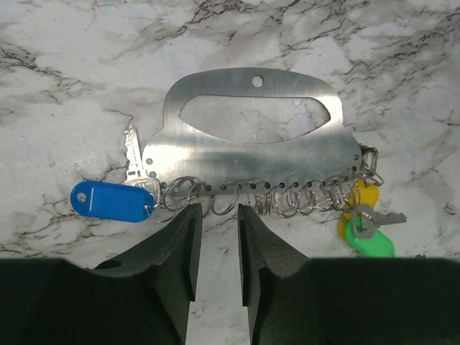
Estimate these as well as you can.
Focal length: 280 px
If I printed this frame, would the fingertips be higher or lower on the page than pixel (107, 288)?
higher
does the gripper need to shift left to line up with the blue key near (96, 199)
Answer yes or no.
yes
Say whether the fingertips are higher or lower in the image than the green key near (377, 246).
higher
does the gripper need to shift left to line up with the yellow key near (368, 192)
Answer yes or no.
no
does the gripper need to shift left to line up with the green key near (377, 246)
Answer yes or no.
no
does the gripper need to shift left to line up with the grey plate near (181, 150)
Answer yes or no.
yes
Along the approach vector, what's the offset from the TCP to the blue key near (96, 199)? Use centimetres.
1.7 cm
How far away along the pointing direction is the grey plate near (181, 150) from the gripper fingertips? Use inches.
1.9 in
